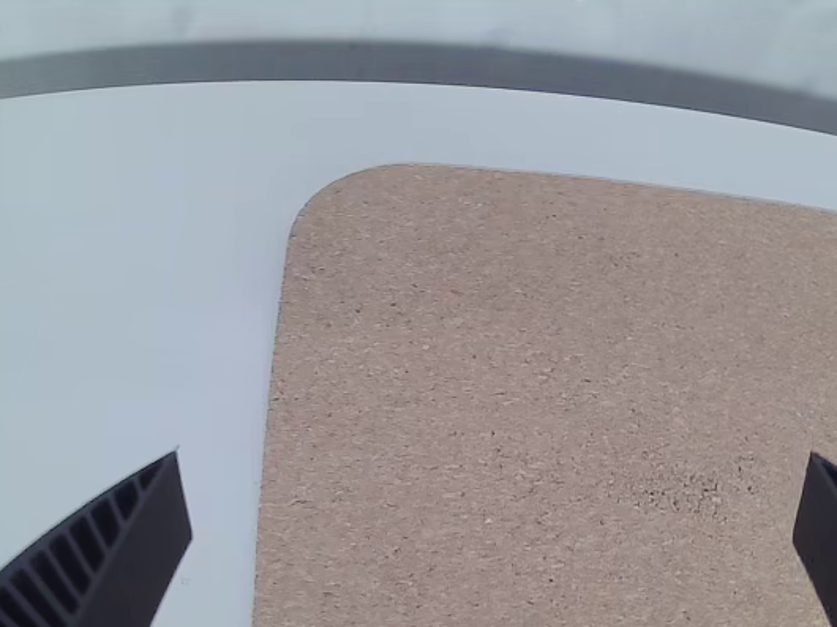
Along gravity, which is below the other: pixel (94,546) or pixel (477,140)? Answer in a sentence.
It's pixel (477,140).

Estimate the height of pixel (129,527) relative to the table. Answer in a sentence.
Its height is 12.9cm.

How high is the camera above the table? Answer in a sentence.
The camera is at 23.8cm.

